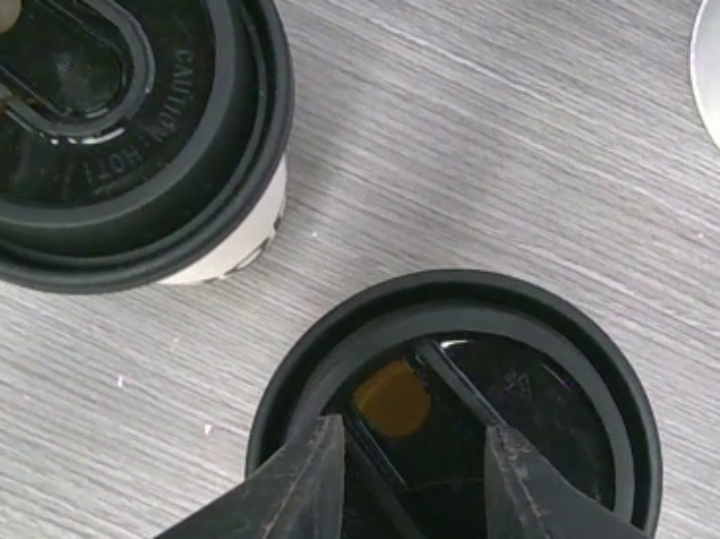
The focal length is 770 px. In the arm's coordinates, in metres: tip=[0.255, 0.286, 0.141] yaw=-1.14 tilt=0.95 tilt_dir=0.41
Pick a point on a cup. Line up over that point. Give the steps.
Cup: at (77, 120)
Spot straight below the gripper: (408, 446)
Offset right in the picture ≈ -0.067 m
Offset up in the picture ≈ 0.065 m
Picture right, in the arm's axes = (cos(yaw), sin(yaw)) = (cos(-1.14), sin(-1.14)) = (0.418, -0.909)
Picture up, in the arm's axes = (-sin(yaw), cos(yaw)) = (0.909, 0.418)
Move = offset right · picture right + offset up · picture up = -0.067 · (0.418, -0.909) + 0.065 · (0.909, 0.418) = (0.031, 0.088) m
New position = tip + move = (0.255, 0.286) + (0.031, 0.088) = (0.286, 0.374) m
Distance to move = √(0.031² + 0.088²) = 0.093 m
Already lined up (within 0.02 m)? 0.093 ≥ 0.02, so no
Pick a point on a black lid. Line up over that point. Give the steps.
Black lid: at (435, 357)
Spot straight below the gripper: (408, 446)
Offset right in the picture ≈ 0.005 m
Offset up in the picture ≈ 0.019 m
Picture right, in the arm's axes = (cos(yaw), sin(yaw)) = (cos(-1.14), sin(-1.14)) = (0.418, -0.909)
Picture up, in the arm's axes = (-sin(yaw), cos(yaw)) = (0.909, 0.418)
Move = offset right · picture right + offset up · picture up = 0.005 · (0.418, -0.909) + 0.019 · (0.909, 0.418) = (0.019, 0.003) m
New position = tip + move = (0.255, 0.286) + (0.019, 0.003) = (0.274, 0.289) m
Distance to move = √(0.019² + 0.003²) = 0.019 m
Already lined up (within 0.02 m)? 0.019 < 0.02, so yes
